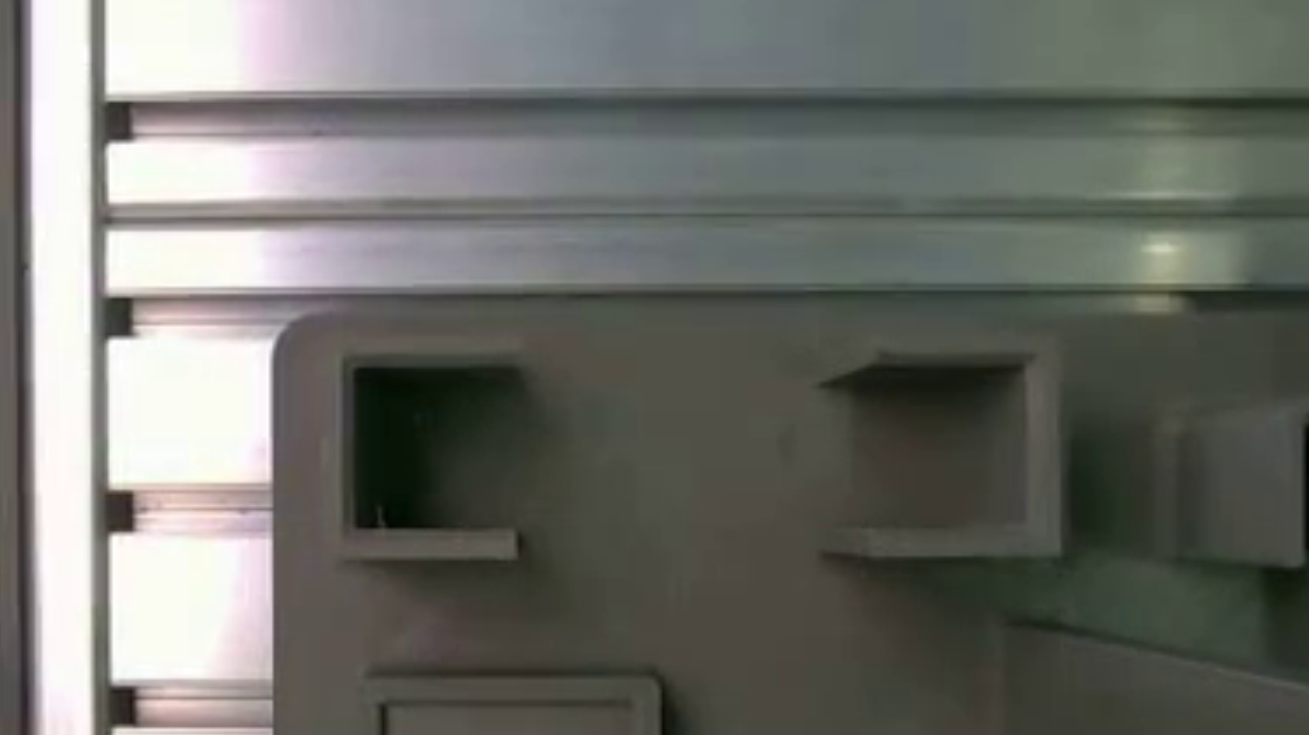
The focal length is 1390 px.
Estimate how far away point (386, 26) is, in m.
0.284
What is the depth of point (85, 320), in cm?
28.3
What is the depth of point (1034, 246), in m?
0.283
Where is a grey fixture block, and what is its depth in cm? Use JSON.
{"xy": [946, 414], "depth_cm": 27.1}
